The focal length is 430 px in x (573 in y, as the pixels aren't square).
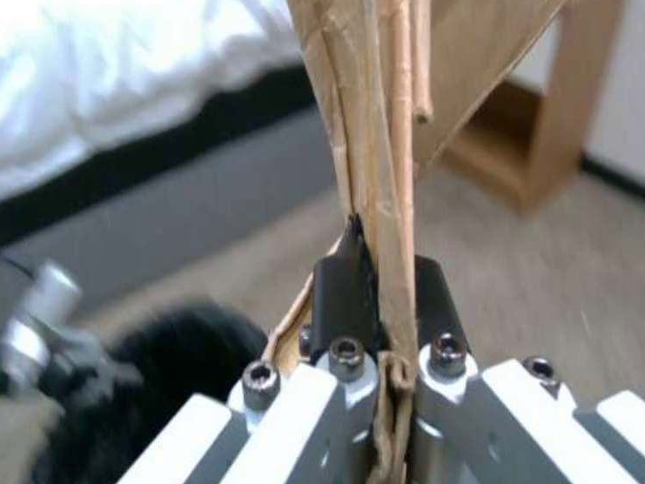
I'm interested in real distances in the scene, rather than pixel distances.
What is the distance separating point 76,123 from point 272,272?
0.474m

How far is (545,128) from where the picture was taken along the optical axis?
1.059 m

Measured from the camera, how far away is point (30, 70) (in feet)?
2.304

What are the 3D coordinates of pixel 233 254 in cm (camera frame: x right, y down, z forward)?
(-22.7, 2.4, 109.2)

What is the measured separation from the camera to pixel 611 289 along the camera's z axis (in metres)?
0.978

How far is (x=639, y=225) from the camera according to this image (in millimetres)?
1126

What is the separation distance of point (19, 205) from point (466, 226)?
1019 millimetres

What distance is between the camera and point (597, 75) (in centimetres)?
114.0

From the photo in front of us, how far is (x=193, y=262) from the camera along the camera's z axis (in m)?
1.063

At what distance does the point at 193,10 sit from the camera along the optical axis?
2.669 ft

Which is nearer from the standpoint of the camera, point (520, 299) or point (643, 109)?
point (520, 299)

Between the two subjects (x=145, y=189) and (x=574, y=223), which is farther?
(x=574, y=223)

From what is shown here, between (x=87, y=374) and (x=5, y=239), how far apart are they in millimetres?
518

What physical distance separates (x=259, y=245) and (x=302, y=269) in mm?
139

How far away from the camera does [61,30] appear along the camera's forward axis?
2.331 ft

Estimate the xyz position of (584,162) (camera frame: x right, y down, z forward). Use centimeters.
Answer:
(81.1, -18.5, 128.9)

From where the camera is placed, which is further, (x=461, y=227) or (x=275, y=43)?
(x=461, y=227)
